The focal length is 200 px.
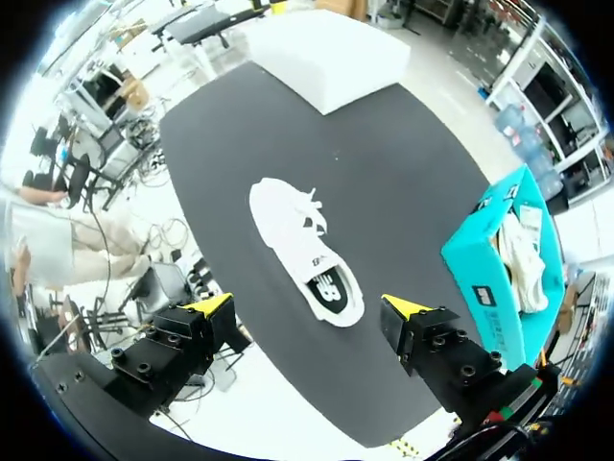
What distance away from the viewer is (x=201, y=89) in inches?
19.49

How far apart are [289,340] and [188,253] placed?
1.09 meters

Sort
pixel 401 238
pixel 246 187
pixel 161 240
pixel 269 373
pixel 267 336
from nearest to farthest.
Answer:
pixel 267 336 < pixel 401 238 < pixel 246 187 < pixel 269 373 < pixel 161 240

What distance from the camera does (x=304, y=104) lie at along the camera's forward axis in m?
0.45

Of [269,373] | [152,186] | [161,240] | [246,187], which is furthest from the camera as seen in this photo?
[152,186]

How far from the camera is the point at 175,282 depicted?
905 millimetres

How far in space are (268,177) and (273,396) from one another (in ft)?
3.92

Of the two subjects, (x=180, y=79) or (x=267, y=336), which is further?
(x=180, y=79)

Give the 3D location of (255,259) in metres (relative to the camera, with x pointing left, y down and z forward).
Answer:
(0.101, 0.063, 0.378)

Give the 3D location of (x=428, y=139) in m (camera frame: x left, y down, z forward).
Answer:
(-0.309, -0.224, 0.423)

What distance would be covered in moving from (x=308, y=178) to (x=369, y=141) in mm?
170

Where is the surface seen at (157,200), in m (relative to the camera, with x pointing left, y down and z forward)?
(1.160, -0.204, 1.245)

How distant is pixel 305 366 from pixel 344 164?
0.42 meters

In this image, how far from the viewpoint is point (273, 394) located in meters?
0.87

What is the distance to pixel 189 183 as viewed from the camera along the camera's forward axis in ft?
1.38

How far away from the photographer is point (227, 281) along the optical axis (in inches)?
14.62

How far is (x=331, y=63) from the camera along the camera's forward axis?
305 millimetres

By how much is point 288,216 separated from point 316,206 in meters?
0.09

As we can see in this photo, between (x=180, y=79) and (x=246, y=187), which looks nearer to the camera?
(x=246, y=187)

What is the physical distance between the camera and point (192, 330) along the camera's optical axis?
2.56 inches

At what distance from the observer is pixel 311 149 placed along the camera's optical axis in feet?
1.38

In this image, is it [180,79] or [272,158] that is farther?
[180,79]

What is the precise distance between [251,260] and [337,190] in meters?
0.22
